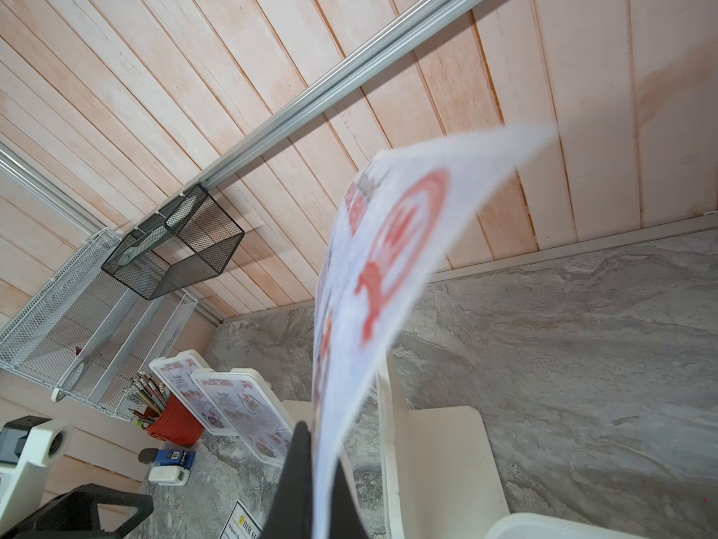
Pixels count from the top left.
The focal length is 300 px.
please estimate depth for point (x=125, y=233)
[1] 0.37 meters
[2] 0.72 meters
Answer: 2
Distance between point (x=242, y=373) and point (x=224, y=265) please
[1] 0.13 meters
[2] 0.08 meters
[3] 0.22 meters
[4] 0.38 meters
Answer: 3
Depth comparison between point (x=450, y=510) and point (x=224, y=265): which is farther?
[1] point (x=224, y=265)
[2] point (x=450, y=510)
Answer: 1
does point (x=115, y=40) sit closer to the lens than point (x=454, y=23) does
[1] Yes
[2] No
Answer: 2
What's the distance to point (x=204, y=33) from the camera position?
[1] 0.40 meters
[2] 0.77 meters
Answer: 1
